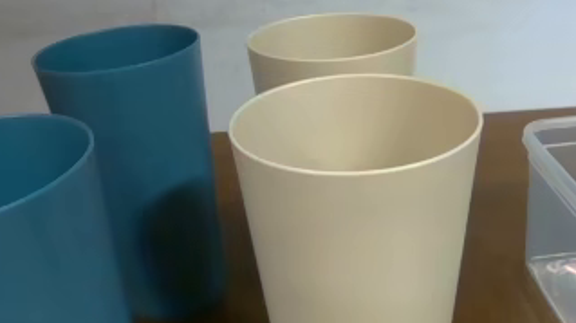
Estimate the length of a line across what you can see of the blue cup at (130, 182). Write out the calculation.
Physical size: about 17.8 cm
Opposite edges: (114, 30), (145, 317)
Apparent size = sqrt((145 - 114)^2 + (317 - 30)^2) = 289 px
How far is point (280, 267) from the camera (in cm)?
20.8
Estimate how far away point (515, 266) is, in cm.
39.9
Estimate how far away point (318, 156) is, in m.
0.258
